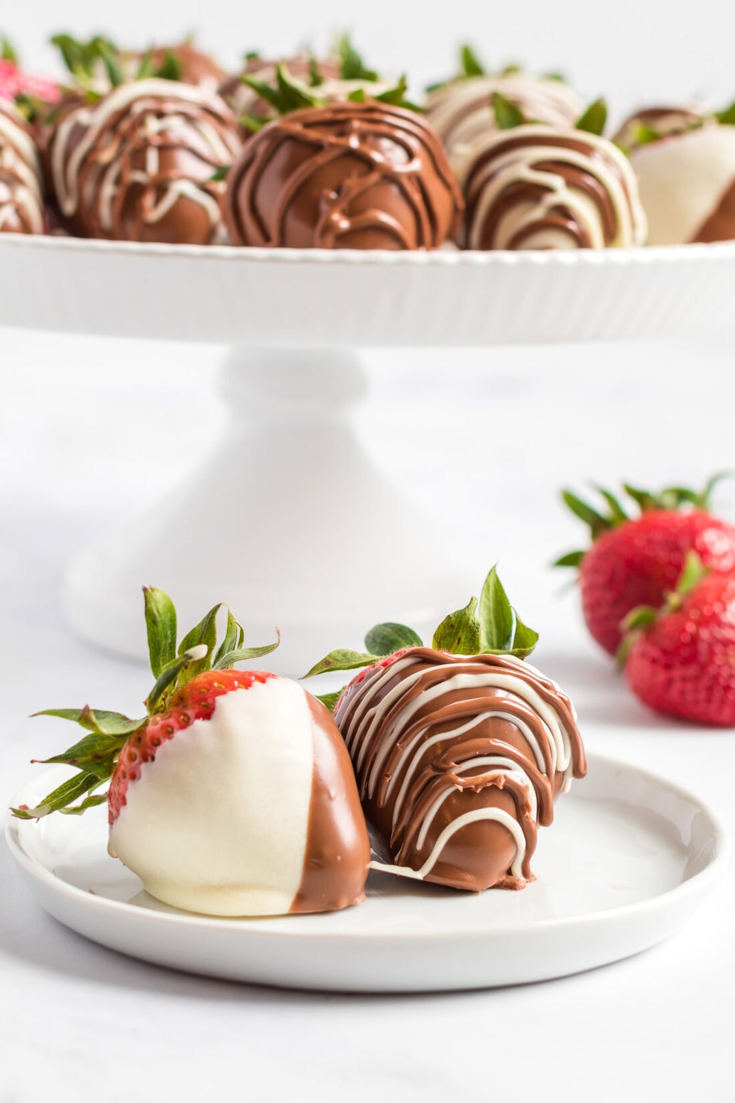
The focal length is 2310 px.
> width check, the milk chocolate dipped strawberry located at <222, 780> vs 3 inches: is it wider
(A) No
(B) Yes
(A) No
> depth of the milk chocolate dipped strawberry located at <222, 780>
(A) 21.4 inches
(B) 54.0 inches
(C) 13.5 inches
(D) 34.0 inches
(C) 13.5 inches
